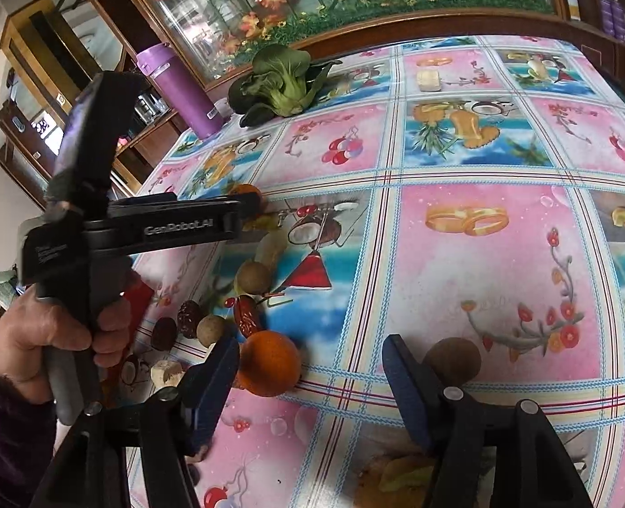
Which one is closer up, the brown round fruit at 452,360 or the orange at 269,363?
brown round fruit
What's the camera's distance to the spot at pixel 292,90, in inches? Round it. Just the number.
12
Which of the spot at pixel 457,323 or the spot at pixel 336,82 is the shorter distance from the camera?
spot at pixel 457,323
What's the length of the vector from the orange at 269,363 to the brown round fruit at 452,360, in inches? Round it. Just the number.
3
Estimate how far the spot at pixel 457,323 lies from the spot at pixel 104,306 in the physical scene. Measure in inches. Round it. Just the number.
8
